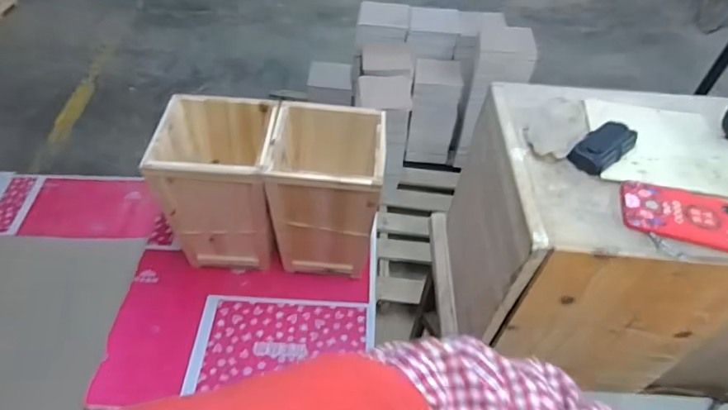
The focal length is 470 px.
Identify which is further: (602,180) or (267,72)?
(267,72)

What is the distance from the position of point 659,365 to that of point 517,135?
43.7cm

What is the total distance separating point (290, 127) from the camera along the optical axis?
1.122m

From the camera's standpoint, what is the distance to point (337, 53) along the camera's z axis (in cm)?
256.5

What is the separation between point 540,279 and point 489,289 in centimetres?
11.3

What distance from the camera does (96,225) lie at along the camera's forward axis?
6.333 feet

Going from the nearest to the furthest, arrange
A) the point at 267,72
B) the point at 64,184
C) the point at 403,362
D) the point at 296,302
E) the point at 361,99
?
the point at 403,362 < the point at 296,302 < the point at 361,99 < the point at 64,184 < the point at 267,72

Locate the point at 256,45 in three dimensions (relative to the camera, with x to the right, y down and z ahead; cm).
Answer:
(-61.9, -91.3, 272.7)

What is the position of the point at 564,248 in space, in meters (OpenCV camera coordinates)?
(0.232, 0.050, 0.549)

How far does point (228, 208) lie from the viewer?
41.54 inches

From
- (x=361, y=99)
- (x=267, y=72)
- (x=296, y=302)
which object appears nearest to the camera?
(x=296, y=302)

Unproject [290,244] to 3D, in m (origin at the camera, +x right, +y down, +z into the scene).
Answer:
(-0.174, 0.093, 1.132)

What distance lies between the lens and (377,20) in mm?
1805

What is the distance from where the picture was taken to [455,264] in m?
0.937

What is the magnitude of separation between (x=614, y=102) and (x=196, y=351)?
984 mm

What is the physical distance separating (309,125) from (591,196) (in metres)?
0.692

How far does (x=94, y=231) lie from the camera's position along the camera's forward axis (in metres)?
1.930

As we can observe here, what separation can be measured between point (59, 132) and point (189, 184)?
1.632 m

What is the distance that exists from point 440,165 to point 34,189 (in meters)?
1.532

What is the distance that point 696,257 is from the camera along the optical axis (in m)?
0.547

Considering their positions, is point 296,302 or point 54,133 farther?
point 54,133

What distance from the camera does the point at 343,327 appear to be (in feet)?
3.778
